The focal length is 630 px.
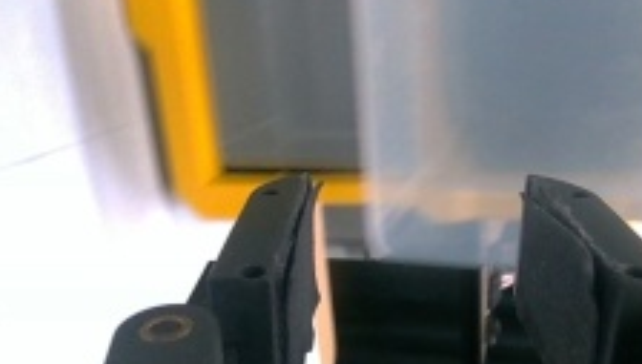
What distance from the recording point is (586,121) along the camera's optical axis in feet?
0.713

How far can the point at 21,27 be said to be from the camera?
205mm

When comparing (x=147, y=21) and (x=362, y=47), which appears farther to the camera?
(x=147, y=21)

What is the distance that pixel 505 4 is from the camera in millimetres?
217

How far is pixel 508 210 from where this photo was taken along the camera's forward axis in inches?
9.01

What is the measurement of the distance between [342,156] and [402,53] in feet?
0.153

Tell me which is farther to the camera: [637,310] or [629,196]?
[629,196]

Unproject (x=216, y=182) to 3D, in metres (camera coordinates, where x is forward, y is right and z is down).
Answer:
(0.261, -0.042, 0.000)

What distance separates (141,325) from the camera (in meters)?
0.073

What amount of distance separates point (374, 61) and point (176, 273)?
134mm

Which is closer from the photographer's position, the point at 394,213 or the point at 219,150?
the point at 394,213

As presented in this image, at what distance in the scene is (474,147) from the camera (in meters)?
0.231

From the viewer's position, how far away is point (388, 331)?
5.268 ft

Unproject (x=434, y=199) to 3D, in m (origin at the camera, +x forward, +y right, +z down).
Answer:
(0.236, 0.044, 0.007)

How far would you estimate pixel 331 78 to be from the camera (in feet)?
0.792

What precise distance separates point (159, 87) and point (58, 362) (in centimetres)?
11.0

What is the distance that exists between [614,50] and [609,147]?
0.034 m
